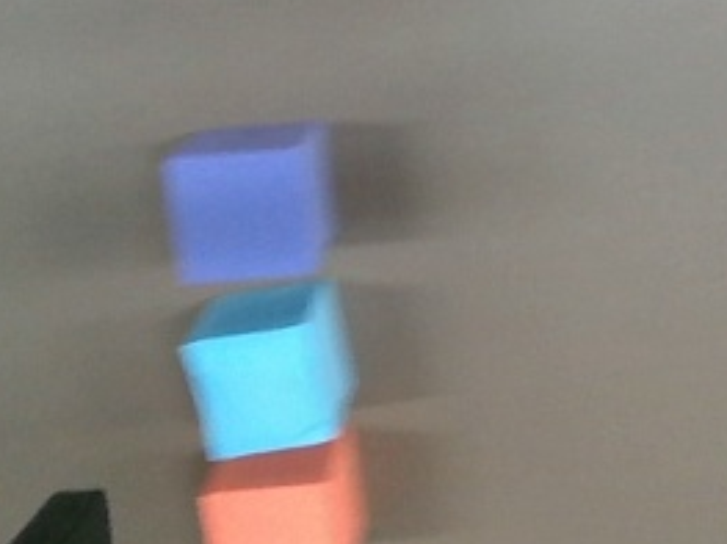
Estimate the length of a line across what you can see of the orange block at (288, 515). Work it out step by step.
Actual size ≈ 8.5 cm
Edges: (202, 526), (364, 506)
Size in the image = √((364 − 202)² + (526 − 506)²) = 163 px
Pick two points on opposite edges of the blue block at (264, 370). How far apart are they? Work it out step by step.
Actual size ≈ 8.2 cm
Edges: (191, 384), (349, 355)
Size in the image = √((349 − 191)² + (384 − 355)²) = 161 px
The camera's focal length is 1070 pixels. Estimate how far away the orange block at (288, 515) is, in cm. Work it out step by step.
Distance = focal length × actual size / size in the image = 1070 × 8.5 / 163 = 55.8 cm
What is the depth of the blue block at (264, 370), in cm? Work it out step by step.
Distance = focal length × actual size / size in the image = 1070 × 8.2 / 161 = 54.5 cm
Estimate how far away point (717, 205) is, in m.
0.542
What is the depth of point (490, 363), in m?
0.563
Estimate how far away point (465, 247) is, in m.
0.549
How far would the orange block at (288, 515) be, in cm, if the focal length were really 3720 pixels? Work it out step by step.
Distance = focal length × actual size / size in the image = 3720 × 8.5 / 163 = 194.0 cm
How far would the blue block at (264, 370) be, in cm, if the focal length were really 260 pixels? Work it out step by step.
Distance = focal length × actual size / size in the image = 260 × 8.2 / 161 = 13.2 cm
